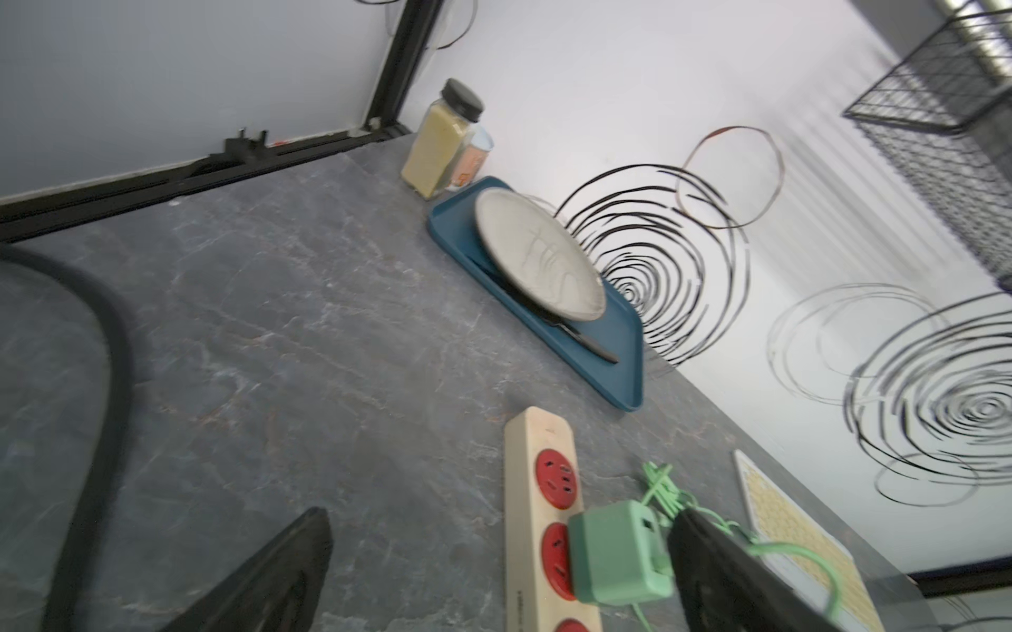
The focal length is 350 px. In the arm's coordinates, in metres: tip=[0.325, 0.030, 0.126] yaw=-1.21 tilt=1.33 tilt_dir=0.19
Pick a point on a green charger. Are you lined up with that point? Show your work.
Green charger: pixel (613, 553)
Where the gripper would land, going straight down: (353, 601)
Offset right in the picture ≈ 0.110 m
Offset up in the picture ≈ 0.020 m
Picture right, in the arm's axes = (cos(yaw), sin(yaw)) = (cos(-1.21), sin(-1.21)) = (0.353, -0.936)
Picture up, in the arm's axes = (-sin(yaw), cos(yaw)) = (0.936, 0.353)
Move = offset right × picture right + offset up × picture up = 0.110 × (0.353, -0.936) + 0.020 × (0.936, 0.353) = (0.058, -0.096) m
Target = tip + move = (0.325, 0.030) + (0.058, -0.096) = (0.383, -0.066) m
Length of the move = √(0.058² + (-0.096)²) = 0.112 m
Lined up (within 0.02 m)? 0.112 ≥ 0.02, so no
